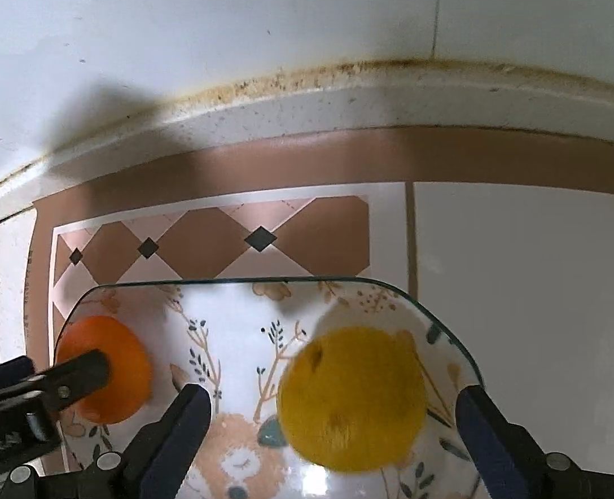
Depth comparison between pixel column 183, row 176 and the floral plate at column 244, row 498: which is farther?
Pixel column 183, row 176, I'd say.
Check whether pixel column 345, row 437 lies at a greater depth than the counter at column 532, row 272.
nope
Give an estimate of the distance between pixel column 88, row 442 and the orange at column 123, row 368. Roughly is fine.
Roughly 10 cm.
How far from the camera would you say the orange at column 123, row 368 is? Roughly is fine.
It's roughly 16 cm from the lens.
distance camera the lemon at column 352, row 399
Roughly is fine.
Around 11 cm.
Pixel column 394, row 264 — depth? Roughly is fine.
Approximately 18 cm.
